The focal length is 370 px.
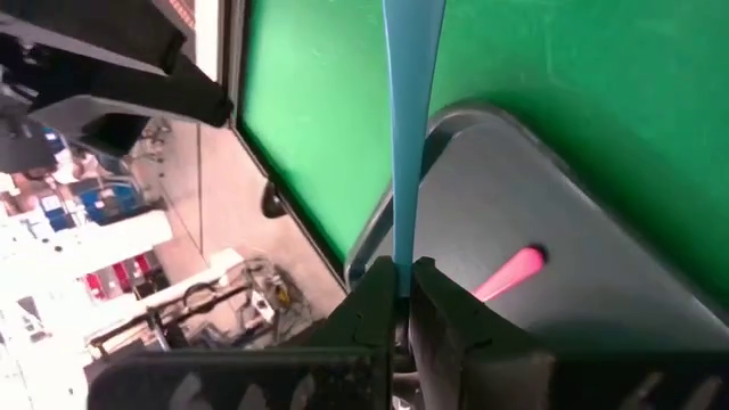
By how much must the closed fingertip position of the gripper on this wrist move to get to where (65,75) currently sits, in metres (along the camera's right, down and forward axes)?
(-0.133, -0.073, 0.039)

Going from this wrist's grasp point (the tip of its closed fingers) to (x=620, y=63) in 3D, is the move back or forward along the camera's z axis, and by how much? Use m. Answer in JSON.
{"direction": "forward", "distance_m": 0.105}

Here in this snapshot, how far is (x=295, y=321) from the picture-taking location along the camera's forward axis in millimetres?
3315

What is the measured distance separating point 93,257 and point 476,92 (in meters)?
6.156

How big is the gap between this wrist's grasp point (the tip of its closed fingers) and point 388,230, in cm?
32.4

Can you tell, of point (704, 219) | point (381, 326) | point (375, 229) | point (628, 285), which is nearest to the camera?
point (381, 326)

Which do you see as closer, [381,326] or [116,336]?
[381,326]

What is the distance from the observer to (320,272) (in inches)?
104.53

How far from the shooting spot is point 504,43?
10.19 inches

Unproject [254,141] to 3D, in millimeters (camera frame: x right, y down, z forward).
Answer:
(-190, -112, 620)

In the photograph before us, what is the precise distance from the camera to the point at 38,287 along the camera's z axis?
4.628m

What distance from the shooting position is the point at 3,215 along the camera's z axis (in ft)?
15.148

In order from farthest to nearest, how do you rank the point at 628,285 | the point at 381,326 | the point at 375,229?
1. the point at 375,229
2. the point at 628,285
3. the point at 381,326

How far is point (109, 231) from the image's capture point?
17.146 feet

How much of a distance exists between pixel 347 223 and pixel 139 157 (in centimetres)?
595.4

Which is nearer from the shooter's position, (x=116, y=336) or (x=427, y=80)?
(x=427, y=80)

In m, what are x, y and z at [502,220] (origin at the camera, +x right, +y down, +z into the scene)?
(0.115, 0.010, 0.312)

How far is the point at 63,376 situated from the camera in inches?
144.81

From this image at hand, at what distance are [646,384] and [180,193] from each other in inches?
208.48

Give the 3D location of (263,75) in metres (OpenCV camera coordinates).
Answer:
(-0.147, -0.188, 0.521)

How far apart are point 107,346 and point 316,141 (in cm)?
322.4

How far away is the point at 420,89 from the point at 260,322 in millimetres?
3857

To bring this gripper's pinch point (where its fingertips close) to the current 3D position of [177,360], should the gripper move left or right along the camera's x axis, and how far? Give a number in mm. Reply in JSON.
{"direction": "left", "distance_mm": 28}

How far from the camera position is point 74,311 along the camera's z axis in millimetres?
4618

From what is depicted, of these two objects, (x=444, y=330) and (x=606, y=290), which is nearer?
(x=444, y=330)

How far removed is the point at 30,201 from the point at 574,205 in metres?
6.427

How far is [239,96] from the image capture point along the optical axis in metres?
0.589
